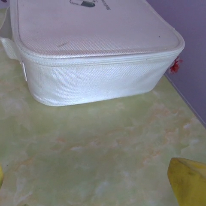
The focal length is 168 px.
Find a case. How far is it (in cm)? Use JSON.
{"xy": [94, 25], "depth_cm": 21.7}
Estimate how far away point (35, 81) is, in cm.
21.0
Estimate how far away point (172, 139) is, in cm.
24.3
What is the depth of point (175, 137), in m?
0.245
